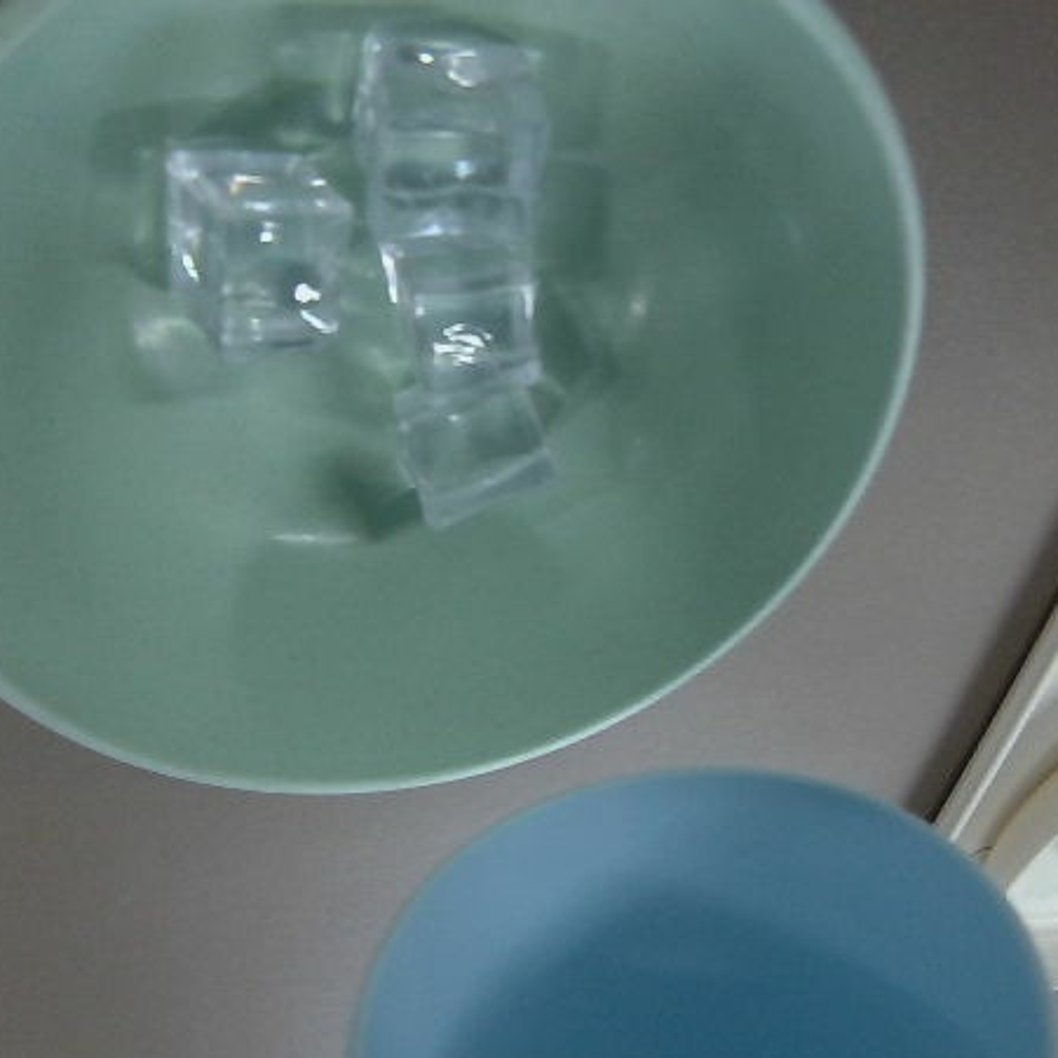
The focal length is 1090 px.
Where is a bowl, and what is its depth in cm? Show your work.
Pixel: (697, 944)
Opposite edges: (383, 948), (1033, 948)
Size in the image = 1033 − 383 = 650 px
Real size ≈ 9.7 cm
Distance from the camera = focal length × real size / size in the image = 1090 × 9.7 / 650 = 16.3 cm
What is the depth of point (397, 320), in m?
0.182
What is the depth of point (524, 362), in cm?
19.6
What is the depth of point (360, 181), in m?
0.166
